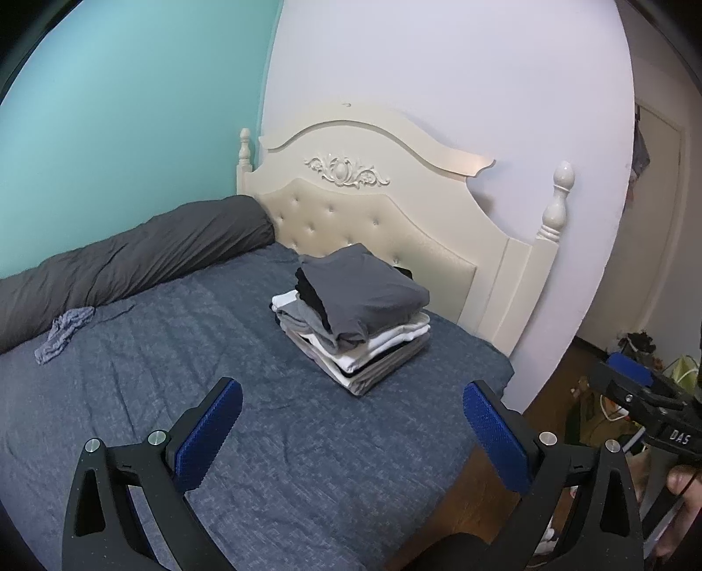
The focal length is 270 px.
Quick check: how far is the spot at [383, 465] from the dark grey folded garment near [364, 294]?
about 333 millimetres
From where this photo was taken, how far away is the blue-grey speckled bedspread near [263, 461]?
about 440 millimetres
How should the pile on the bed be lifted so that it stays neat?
Support it from underneath, keeping it level.
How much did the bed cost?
Can't tell from the photo.
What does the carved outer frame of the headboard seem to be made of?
It seems to be made of cream-painted wood.
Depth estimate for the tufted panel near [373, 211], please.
about 856 millimetres
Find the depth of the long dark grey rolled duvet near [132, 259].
about 777 millimetres
